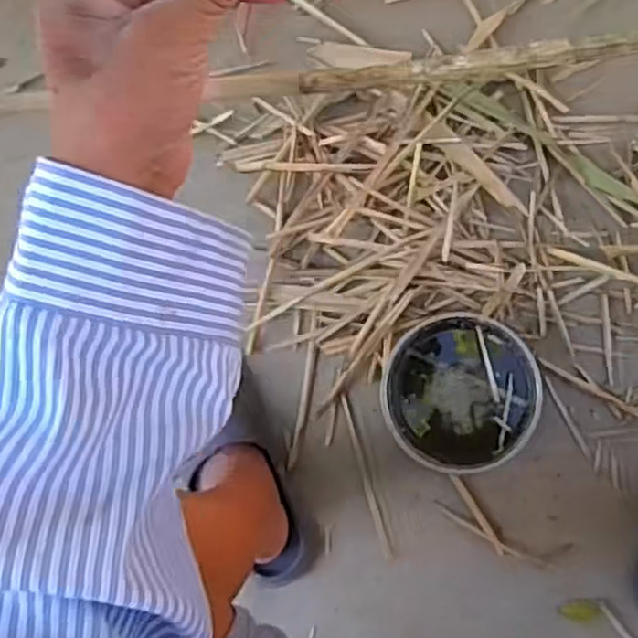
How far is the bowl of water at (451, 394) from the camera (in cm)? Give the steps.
Opposite edges: (379, 394), (543, 394)
Physical size ~ 17.5 cm
Size in pixels = 543 - 379 = 164 px
Focal length ~ 720 px
Distance from the camera = focal length * physical size / size in pixels = 720 * 17.5 / 164 = 76.8 cm
